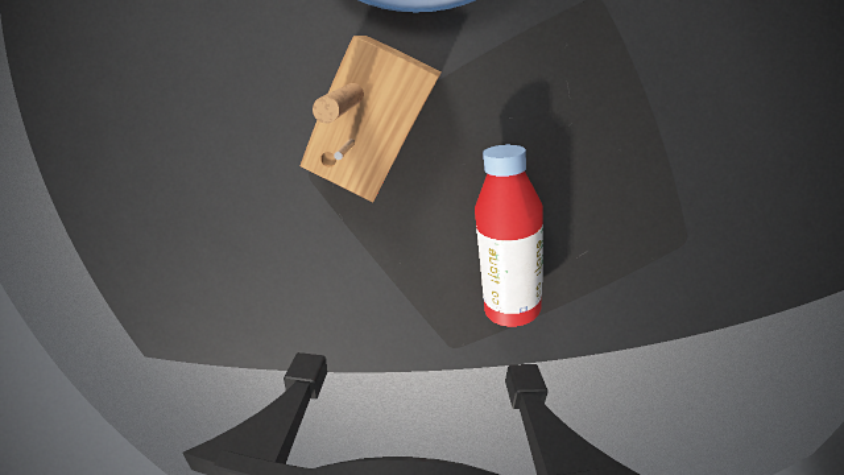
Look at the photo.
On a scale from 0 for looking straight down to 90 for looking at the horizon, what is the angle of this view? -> Around 31°.
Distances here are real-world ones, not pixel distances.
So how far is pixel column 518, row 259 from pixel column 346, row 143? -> Around 15 cm.
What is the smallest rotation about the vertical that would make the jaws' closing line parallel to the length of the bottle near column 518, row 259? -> Around 78°.
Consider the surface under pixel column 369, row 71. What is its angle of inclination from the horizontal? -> Around 0°.
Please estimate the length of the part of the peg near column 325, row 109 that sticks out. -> Around 5 cm.
